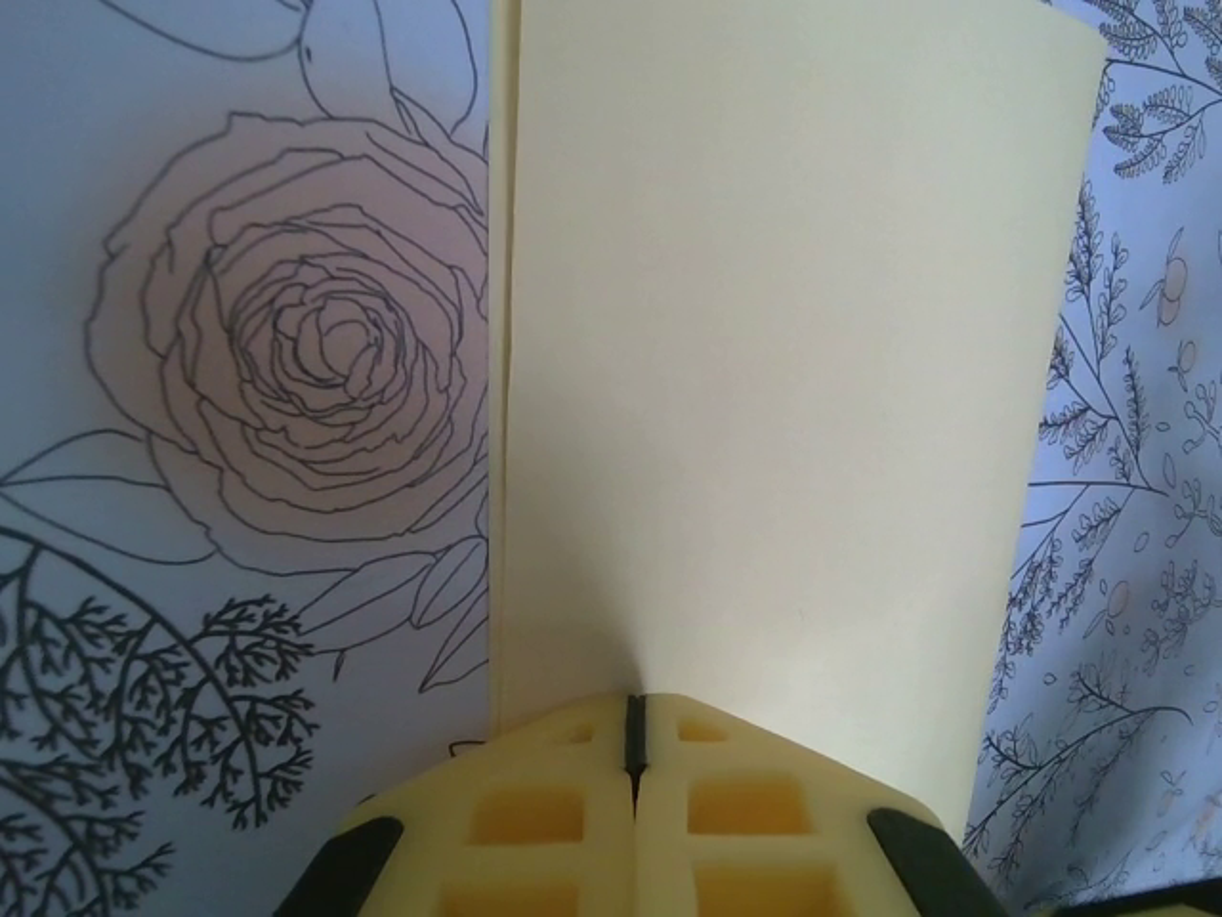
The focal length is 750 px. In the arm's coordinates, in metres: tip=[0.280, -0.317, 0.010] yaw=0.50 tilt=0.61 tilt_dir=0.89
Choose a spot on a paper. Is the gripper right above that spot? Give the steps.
Paper: at (795, 211)
Where the gripper would land: (627, 728)
Error right in the picture: about 0.026 m
Error up in the picture: about 0.064 m
Picture right, in the arm's axes = (cos(yaw), sin(yaw)) = (cos(0.50), sin(0.50)) = (0.878, 0.479)
Picture up, in the arm's axes = (-sin(yaw), cos(yaw)) = (-0.479, 0.878)
Move = error right * picture right + error up * picture up = 0.026 * (0.878, 0.479) + 0.064 * (-0.479, 0.878) = (-0.008, 0.069) m
Target = tip + move = (0.280, -0.317) + (-0.008, 0.069) = (0.272, -0.248) m
Length of the move = sqrt((-0.008)^2 + 0.069^2) = 0.069 m
Lined up (within 0.02 m)? 0.069 >= 0.02, so no
